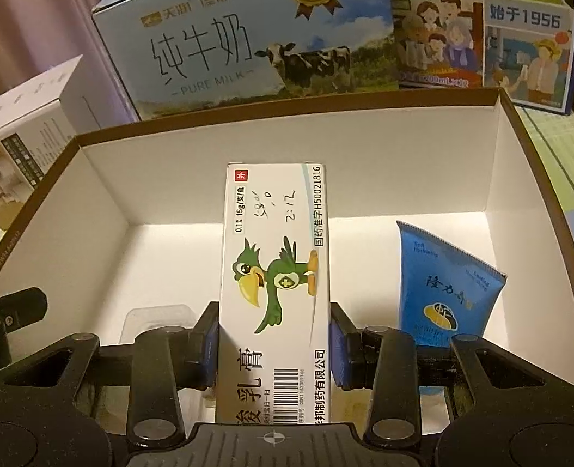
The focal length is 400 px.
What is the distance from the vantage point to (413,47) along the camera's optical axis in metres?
0.406

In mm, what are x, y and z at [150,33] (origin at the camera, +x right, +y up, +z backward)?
(-123, 181, -324)

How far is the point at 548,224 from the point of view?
0.558 feet

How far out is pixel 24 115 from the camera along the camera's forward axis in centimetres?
35.2

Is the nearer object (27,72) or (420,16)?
(420,16)

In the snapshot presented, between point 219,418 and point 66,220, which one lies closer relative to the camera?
point 219,418

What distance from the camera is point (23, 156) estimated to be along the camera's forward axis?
381 mm

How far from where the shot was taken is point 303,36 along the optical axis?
1.138 ft

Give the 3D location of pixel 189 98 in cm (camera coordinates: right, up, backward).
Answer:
(-9.6, 13.3, -37.9)

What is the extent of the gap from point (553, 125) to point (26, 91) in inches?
24.09

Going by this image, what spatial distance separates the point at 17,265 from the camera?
0.249 metres

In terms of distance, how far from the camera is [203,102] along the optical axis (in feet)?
1.259

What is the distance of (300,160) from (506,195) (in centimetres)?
15.0

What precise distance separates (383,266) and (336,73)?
0.657ft

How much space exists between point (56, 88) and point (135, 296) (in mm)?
243

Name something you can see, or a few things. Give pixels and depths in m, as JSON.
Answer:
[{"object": "parrot carton", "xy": [277, 279], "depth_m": 0.127}]

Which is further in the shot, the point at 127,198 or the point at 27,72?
the point at 27,72

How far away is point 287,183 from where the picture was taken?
0.138 metres
